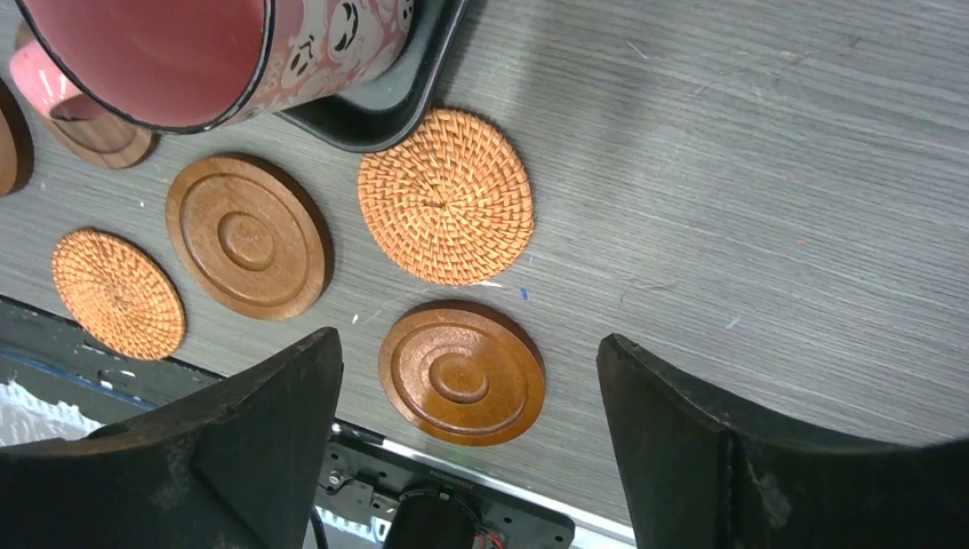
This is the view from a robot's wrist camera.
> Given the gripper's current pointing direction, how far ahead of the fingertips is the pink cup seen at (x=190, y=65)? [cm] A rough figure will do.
6 centimeters
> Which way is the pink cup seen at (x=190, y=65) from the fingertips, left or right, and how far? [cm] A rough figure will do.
left by 8 centimeters
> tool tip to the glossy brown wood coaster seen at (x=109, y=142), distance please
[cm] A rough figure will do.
28 centimeters
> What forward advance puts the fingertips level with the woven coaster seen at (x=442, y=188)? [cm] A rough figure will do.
12 centimeters
